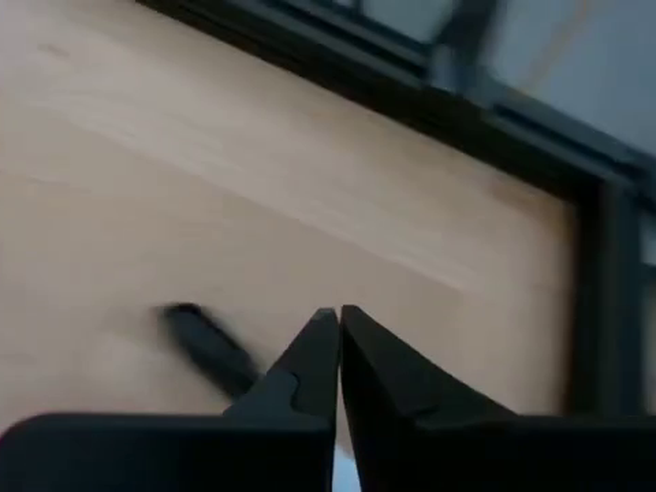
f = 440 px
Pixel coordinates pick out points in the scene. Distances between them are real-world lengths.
Q: distance between the point at 75,369 and the point at 392,92?

6.3in

Now find how far the point at 157,280 is from the point at 627,294.

7.3in

How far away does the point at 70,365 sit from the point where this was shot?

5.1in

At what distance from the camera does the point at 361,325 appear?

3.6in

Measure the straight-line distance from the point at 70,365 to the point at 28,23.

5.4in

Going by depth from the camera, is the point at 627,294 the nearer one relative to the point at 157,280?

Nope

Work out how far the point at 28,23 is from the camera's viewpoint.

6.5in

Please report the distance between the lens and the point at 392,92.

7.6in

